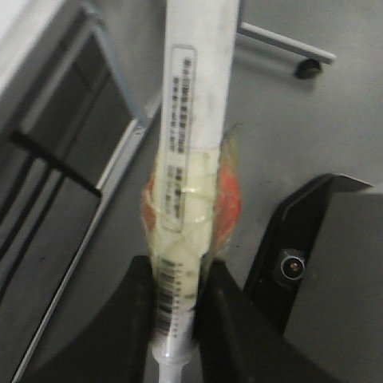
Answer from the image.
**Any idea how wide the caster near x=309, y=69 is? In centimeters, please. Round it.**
7 centimeters

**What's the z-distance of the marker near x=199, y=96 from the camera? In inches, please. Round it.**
3 inches

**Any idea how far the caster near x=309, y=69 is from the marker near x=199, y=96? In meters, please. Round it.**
1.09 meters

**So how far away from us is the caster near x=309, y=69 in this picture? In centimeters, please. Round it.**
108 centimeters

